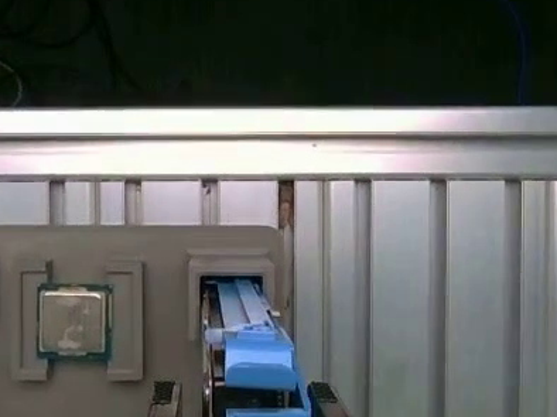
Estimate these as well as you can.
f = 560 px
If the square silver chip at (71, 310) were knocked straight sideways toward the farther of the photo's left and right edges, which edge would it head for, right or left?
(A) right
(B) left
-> (A)
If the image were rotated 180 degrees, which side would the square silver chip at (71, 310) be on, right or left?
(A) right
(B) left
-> (A)
